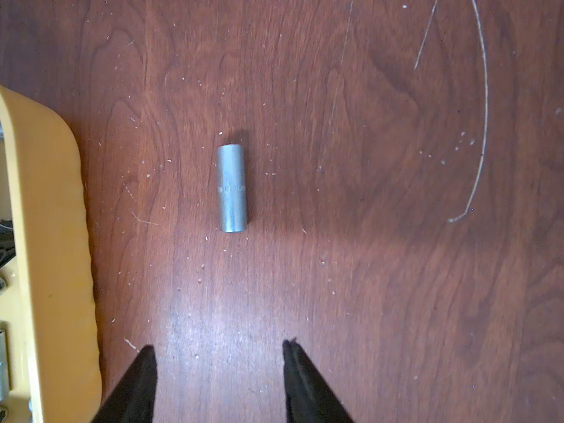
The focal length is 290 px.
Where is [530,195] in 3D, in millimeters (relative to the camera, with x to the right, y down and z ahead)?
(123, -8, 173)

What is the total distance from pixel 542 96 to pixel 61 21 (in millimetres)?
289

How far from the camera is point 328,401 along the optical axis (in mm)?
74

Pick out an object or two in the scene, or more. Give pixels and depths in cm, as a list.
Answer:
- loose socket (232, 188): 16.1 cm

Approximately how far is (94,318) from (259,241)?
124mm

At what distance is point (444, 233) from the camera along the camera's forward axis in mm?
175

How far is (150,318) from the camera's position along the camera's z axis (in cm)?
18.2

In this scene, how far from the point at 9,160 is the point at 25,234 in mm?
34

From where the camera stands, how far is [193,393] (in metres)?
0.185

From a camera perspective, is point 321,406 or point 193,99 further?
point 193,99

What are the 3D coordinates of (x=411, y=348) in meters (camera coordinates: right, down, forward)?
(0.069, 0.071, 0.179)

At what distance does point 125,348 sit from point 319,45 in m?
0.220

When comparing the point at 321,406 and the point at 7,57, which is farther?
the point at 7,57

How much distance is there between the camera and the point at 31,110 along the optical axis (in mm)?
131

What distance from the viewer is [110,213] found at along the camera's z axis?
7.00 inches

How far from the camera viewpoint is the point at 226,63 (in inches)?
6.71

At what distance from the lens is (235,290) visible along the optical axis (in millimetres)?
179
